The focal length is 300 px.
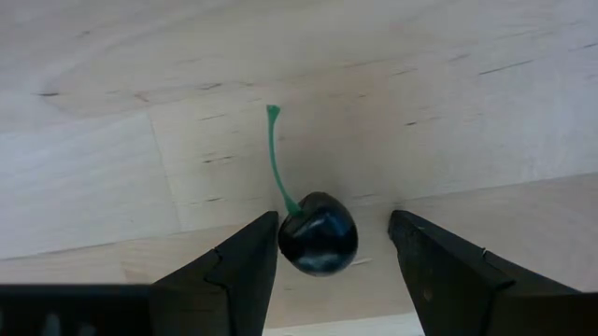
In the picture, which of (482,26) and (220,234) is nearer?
(482,26)

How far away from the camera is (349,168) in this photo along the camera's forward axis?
0.099 metres

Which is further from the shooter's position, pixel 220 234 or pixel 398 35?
pixel 220 234

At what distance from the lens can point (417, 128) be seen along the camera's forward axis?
94 mm

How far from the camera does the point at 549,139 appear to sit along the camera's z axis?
3.69 inches

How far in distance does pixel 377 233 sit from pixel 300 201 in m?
0.030

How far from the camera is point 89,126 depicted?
9.8 cm

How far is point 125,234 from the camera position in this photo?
11.0 centimetres

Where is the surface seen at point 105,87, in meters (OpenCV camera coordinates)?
(-0.062, -0.026, 0.094)

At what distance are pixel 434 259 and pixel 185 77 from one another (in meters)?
0.086

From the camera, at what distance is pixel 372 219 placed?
4.09 inches

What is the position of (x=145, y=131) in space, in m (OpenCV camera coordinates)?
(-0.051, -0.013, 0.098)

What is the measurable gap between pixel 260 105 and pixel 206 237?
0.052 m

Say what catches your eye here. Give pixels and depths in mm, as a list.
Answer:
- green stem [273, 152]: 98 mm

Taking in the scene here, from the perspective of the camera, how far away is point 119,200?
0.106m

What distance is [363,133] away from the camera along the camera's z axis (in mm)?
95

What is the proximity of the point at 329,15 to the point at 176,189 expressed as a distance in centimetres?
7.4
